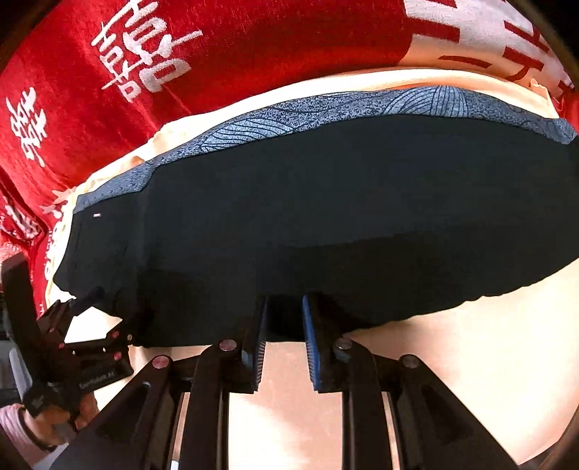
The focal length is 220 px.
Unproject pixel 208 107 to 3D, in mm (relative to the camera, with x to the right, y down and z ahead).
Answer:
(-100, -183, 240)

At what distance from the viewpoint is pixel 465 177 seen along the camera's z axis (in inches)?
4.43

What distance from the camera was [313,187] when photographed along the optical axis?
146 mm

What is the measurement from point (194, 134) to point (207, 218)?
5.54 inches

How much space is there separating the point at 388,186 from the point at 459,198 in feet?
0.173

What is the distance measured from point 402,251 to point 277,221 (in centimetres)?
8.3

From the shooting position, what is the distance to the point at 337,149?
14.6 cm

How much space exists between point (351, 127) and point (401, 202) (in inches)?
2.71

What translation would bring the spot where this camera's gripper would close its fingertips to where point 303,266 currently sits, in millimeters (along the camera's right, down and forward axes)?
(10, -24, 7)

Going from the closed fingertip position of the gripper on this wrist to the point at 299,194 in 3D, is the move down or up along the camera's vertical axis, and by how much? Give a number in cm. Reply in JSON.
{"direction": "up", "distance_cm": 7.2}

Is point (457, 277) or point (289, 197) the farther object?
point (289, 197)

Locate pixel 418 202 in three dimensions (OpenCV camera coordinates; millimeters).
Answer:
(85, -28, 122)

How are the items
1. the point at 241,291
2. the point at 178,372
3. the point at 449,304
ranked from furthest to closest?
the point at 241,291 > the point at 449,304 > the point at 178,372

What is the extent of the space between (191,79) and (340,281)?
0.277 metres

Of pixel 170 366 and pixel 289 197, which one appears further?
pixel 289 197

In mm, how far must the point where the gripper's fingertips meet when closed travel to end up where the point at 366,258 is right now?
56

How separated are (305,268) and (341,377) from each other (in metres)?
0.077

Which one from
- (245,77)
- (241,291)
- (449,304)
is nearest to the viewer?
(449,304)

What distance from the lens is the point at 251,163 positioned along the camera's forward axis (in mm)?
165

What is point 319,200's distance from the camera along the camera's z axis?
0.143 meters

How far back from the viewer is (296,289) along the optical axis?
0.436ft

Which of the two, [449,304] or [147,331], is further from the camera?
[147,331]

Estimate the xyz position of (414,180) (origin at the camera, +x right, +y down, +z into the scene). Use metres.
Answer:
(0.085, -0.044, 0.125)

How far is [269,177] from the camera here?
15.7 cm

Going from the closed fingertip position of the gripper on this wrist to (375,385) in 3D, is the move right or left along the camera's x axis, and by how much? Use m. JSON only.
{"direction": "right", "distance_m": 0.027}

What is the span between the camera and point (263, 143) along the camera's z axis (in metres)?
0.166

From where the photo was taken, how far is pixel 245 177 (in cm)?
16.4
